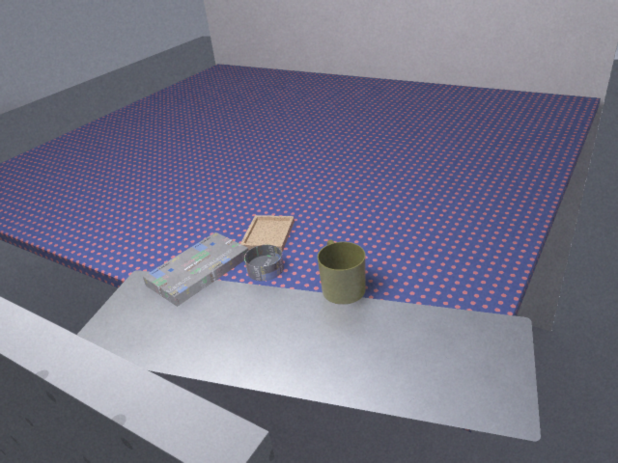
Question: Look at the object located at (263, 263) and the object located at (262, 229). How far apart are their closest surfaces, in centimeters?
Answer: 2 centimetres.

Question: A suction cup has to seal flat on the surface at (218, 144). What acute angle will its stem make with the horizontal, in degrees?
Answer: 90 degrees.

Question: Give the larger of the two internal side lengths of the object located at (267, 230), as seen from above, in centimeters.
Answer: 9 centimetres.

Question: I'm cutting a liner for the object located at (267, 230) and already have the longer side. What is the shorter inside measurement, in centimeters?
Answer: 7 centimetres.

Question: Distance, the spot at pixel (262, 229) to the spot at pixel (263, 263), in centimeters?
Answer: 12 centimetres.

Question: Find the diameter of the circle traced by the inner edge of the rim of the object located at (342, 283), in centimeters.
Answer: 7 centimetres.

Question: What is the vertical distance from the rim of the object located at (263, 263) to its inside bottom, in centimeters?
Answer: 2 centimetres.

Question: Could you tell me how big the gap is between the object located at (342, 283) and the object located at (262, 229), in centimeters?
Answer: 10 centimetres.

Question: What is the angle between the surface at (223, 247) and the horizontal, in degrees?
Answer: 0 degrees.

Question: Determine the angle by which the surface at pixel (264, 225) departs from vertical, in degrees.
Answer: 89 degrees.

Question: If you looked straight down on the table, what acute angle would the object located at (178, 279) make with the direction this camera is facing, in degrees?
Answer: 45 degrees.

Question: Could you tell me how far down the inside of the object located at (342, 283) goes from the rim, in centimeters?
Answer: 7 centimetres.

